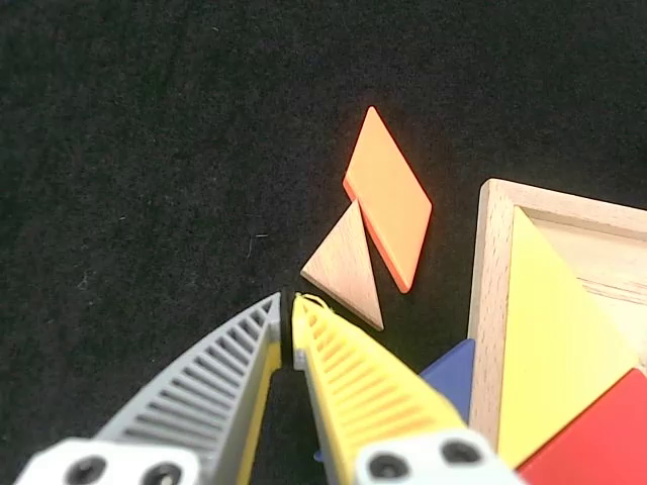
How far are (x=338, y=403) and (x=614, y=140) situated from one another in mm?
180

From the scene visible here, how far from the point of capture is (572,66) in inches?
8.24

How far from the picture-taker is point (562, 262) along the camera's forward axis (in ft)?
0.563

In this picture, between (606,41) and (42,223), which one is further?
(606,41)

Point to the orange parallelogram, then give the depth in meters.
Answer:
[387, 197], 0.173 meters

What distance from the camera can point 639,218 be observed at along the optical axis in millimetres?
182

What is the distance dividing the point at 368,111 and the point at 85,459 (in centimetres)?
15.2

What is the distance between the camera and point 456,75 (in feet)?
0.662

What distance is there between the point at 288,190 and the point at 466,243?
0.071 meters

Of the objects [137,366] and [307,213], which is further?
[307,213]

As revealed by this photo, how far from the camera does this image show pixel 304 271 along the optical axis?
6.30 inches

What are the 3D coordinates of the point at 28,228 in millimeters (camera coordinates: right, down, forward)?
(-100, -3, 163)

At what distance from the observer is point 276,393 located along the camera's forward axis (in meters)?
0.154

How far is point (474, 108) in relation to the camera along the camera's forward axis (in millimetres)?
197

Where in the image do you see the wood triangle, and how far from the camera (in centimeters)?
(345, 270), 16.2 centimeters

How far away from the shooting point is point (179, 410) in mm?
87

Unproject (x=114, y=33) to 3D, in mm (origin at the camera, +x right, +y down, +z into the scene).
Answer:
(-82, -84, 192)

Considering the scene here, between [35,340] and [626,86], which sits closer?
[35,340]

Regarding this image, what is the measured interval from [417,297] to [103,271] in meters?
0.112
